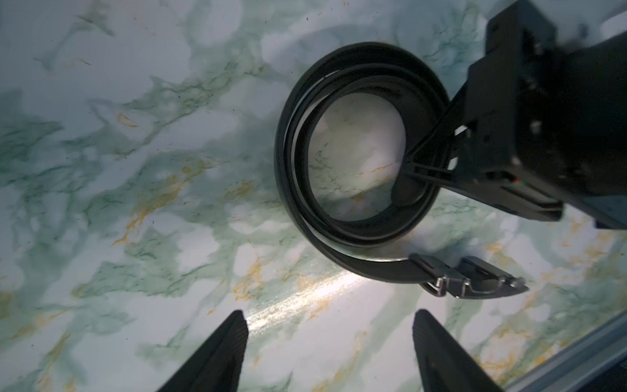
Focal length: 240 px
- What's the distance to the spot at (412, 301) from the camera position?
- 212 mm
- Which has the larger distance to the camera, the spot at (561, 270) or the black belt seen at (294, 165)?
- the spot at (561, 270)
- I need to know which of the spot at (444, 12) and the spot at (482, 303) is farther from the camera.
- the spot at (482, 303)
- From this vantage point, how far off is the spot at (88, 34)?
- 153 mm
